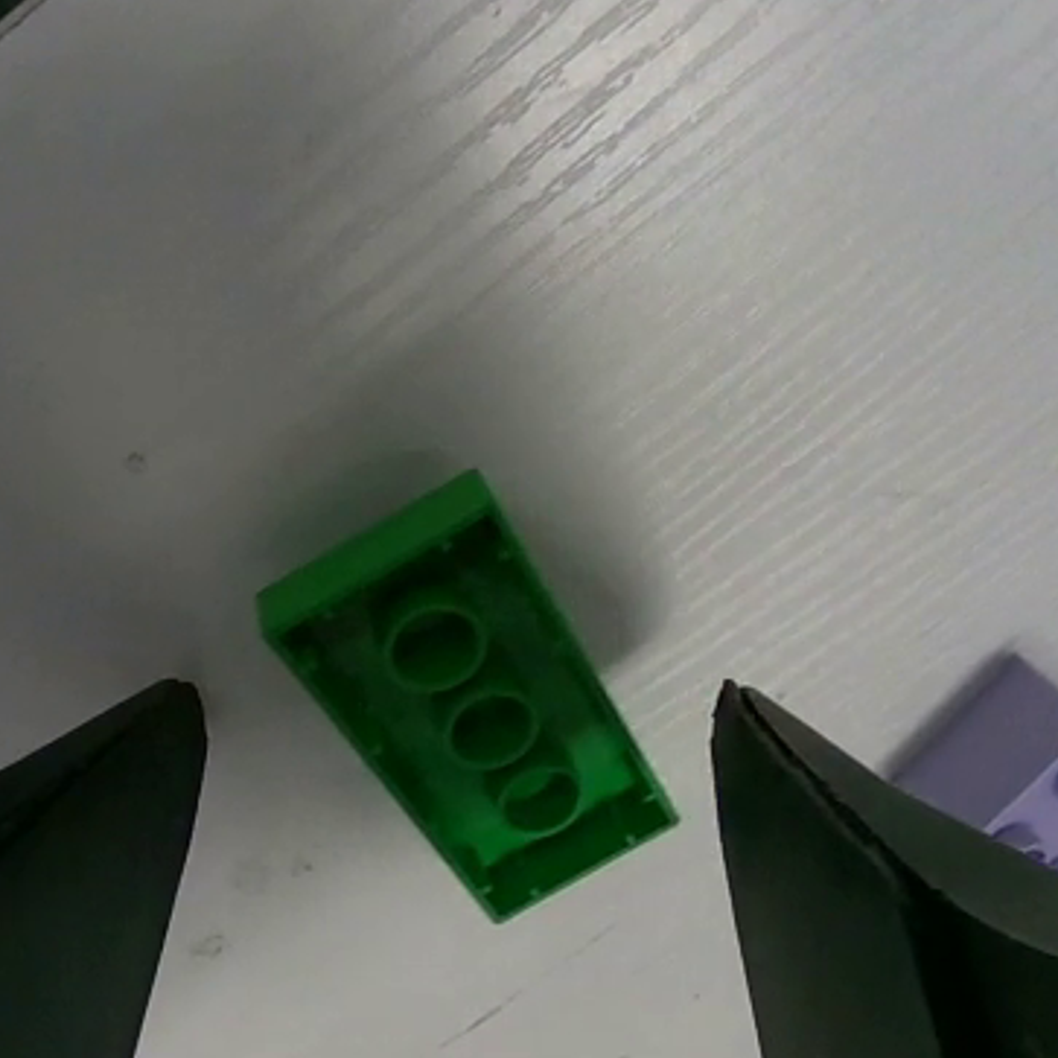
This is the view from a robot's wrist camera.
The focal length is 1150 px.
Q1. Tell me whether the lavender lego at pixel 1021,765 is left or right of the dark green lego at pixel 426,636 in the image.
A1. Right

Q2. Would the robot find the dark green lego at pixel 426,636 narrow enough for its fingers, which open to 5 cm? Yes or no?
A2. Yes

